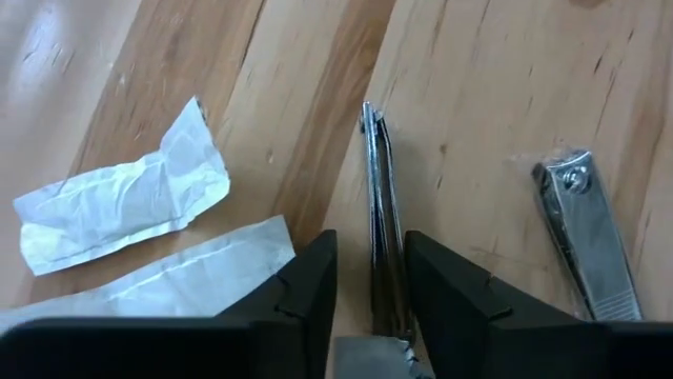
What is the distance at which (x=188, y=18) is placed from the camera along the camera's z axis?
0.110 metres

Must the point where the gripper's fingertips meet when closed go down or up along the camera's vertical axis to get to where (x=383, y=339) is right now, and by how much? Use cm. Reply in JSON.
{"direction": "down", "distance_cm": 2.3}

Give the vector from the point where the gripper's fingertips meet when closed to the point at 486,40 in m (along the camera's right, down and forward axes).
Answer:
(0.038, -0.068, 0.000)

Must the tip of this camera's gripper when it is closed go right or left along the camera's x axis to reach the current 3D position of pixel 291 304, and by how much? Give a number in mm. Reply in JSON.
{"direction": "left", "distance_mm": 19}

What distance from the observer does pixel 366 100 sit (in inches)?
4.18

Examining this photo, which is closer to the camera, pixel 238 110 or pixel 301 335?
pixel 301 335

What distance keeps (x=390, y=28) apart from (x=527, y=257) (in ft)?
0.272

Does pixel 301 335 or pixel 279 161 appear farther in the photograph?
pixel 279 161

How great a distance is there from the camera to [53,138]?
10.6 centimetres

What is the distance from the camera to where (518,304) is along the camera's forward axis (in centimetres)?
6.2

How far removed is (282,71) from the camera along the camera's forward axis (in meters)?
0.107

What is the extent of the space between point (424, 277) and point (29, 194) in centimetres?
11.3

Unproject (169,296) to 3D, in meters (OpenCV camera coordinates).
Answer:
(-0.047, 0.029, 0.095)

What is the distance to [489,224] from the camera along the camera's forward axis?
0.102 meters

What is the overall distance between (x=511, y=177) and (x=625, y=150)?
0.125 feet

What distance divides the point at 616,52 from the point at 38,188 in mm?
188

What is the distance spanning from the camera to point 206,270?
9.5cm

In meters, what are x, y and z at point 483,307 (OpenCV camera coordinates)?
(0.026, 0.021, 0.061)

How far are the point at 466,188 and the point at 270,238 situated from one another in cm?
6.0

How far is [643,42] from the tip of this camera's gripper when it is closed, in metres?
0.112

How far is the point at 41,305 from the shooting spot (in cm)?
9.4

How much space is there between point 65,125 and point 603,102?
171 mm

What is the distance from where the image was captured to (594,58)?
0.109m

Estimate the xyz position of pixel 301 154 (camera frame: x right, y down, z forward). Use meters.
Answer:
(-0.011, -0.012, 0.104)
